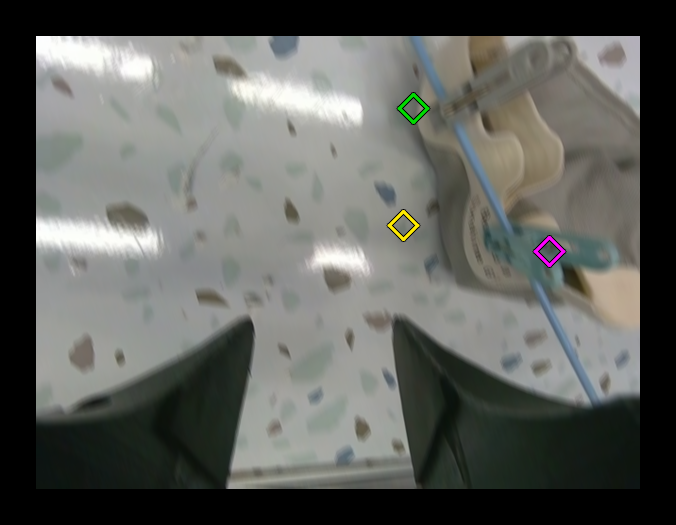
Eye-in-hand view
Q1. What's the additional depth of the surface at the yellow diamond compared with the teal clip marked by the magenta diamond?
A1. roughly 0.067 m

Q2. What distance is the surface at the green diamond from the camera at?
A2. roughly 0.206 m

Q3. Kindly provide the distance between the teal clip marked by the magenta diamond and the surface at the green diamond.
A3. roughly 0.108 m

